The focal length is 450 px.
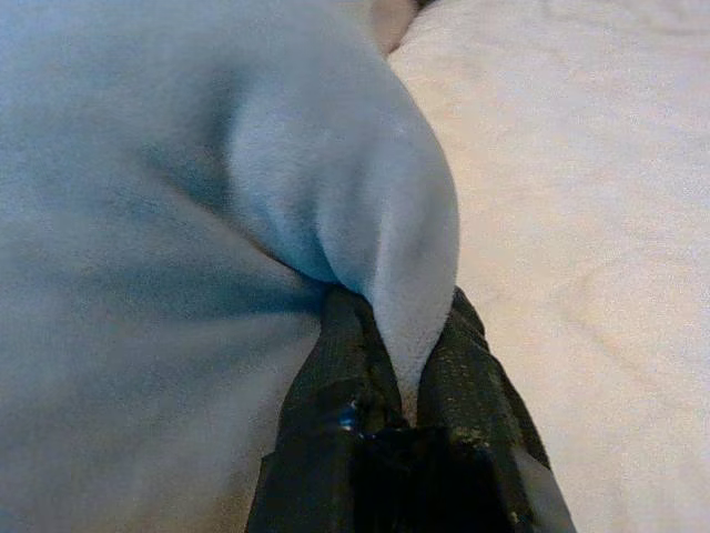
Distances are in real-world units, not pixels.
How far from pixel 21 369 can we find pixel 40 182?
0.103 ft

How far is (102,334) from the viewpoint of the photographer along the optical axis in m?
0.08

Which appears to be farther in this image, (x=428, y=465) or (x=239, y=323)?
(x=239, y=323)

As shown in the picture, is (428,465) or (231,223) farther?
(231,223)

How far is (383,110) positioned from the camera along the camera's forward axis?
0.08m

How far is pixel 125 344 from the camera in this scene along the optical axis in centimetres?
7.9

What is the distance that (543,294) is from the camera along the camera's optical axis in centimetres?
32.8

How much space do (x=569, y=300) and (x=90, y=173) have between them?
31.5 cm

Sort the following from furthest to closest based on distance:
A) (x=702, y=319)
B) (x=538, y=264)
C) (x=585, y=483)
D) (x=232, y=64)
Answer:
(x=538, y=264) > (x=702, y=319) > (x=585, y=483) > (x=232, y=64)

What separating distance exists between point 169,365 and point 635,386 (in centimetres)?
27.0

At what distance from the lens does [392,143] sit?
0.267ft

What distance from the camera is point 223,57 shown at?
81mm

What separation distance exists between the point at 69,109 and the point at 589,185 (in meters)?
0.44

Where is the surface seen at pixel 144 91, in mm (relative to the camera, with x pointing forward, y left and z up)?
(81, 38, 31)

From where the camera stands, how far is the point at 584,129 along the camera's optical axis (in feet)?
1.68

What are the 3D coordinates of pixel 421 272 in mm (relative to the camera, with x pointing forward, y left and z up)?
(75, -11, -2)

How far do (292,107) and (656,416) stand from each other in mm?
264

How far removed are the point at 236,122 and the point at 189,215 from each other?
0.02m

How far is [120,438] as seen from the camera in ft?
0.25

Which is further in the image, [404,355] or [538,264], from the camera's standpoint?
[538,264]

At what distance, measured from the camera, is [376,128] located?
8.2 centimetres

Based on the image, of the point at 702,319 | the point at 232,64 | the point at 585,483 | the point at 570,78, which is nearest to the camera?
the point at 232,64

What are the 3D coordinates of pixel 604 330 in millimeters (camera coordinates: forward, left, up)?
(292, -164, -44)
